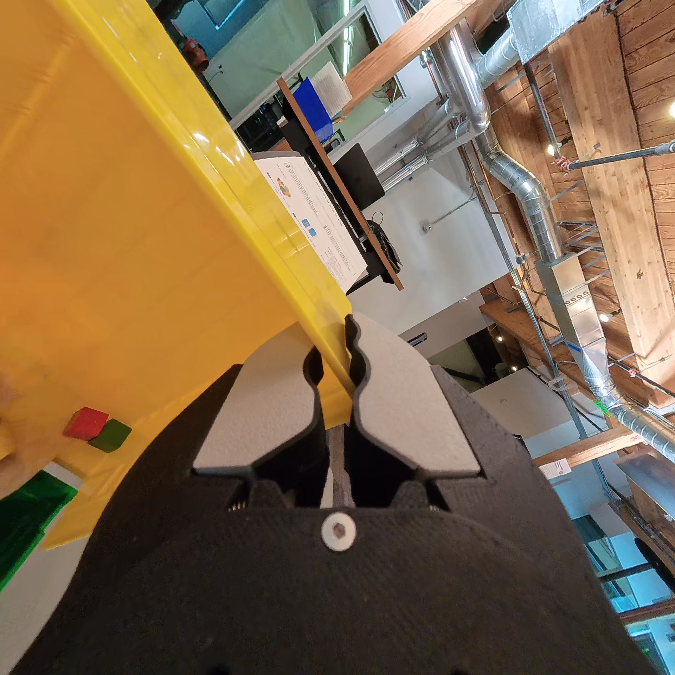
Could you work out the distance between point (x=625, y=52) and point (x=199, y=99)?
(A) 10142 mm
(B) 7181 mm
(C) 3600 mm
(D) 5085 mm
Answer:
(C)
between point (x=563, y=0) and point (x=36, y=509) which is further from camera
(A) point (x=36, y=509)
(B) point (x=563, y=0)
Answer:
(B)
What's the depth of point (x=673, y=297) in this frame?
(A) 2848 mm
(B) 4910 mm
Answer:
(A)
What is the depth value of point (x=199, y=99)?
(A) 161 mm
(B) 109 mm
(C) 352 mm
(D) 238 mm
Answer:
(B)
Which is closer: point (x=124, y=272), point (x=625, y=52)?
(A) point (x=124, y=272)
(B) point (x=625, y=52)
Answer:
(A)
